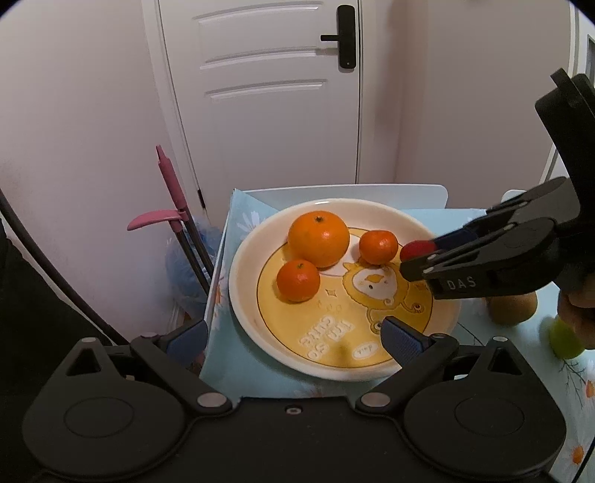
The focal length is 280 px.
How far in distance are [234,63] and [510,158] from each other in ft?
3.228

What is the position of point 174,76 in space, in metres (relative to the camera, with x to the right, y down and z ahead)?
(-0.487, -0.734, 0.870)

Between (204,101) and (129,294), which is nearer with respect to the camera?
(129,294)

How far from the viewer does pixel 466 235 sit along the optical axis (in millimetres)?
191

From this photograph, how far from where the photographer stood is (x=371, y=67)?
882 millimetres

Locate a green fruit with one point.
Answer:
(563, 340)

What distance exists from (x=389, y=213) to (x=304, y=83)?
0.918 metres

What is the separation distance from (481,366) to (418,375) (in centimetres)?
2.2

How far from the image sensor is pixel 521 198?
154 mm

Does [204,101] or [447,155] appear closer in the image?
[447,155]

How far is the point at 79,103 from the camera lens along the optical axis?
0.475 m

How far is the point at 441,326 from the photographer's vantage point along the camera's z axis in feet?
0.622

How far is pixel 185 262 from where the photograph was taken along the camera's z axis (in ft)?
2.657

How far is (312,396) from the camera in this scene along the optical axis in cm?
18.7

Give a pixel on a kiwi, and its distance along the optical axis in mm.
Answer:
(513,308), 188 mm

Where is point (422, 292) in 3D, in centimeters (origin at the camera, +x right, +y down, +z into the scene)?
(11.8, 3.3, 23.6)

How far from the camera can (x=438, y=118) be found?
2.427 feet

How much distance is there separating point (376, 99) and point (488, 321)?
3.478ft

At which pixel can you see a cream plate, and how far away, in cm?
(238,282), 22.6 cm

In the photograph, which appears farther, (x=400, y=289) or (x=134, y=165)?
(x=134, y=165)
